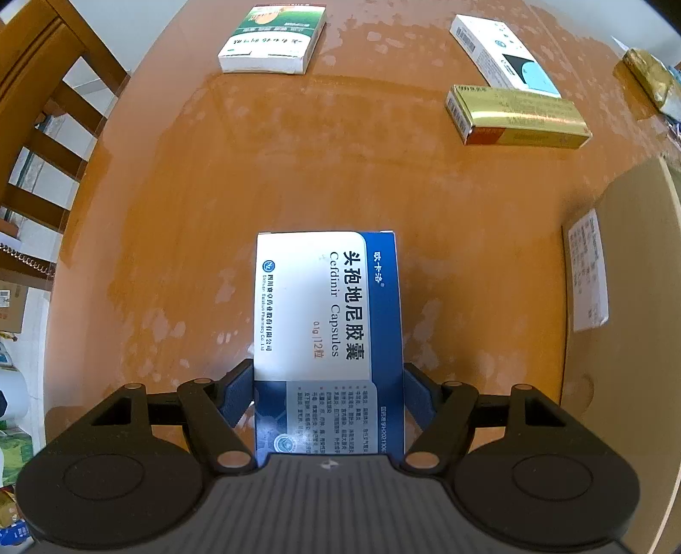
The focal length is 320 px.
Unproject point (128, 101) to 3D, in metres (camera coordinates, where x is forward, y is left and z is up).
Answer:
(0.186, 0.171, 0.145)

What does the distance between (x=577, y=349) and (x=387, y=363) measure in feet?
0.404

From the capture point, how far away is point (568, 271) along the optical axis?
0.166 metres

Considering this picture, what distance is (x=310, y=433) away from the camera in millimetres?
119

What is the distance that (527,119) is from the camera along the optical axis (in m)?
0.166

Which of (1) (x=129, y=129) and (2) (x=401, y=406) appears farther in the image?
(1) (x=129, y=129)

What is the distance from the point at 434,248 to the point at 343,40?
0.594 feet

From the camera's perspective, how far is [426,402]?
0.096 m

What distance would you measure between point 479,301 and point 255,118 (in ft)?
0.572

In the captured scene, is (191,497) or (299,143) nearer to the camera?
(191,497)

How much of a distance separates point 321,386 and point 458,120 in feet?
0.579

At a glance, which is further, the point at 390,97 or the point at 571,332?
the point at 390,97

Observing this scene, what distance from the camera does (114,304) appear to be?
15.4 centimetres

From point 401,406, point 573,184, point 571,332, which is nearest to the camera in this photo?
point 401,406

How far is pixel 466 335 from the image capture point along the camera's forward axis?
158 mm

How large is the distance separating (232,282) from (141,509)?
131 millimetres

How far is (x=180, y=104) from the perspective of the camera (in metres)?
0.184

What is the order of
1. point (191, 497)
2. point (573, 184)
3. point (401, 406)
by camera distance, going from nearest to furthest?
point (191, 497), point (401, 406), point (573, 184)

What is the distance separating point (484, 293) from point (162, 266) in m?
0.180

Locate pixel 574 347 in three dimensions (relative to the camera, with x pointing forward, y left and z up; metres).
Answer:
(0.150, -0.141, -0.041)

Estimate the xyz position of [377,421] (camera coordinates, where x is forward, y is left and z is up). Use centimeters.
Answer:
(12.0, -1.5, -5.9)

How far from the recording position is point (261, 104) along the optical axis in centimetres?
18.4

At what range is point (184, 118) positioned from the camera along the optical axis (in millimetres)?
181
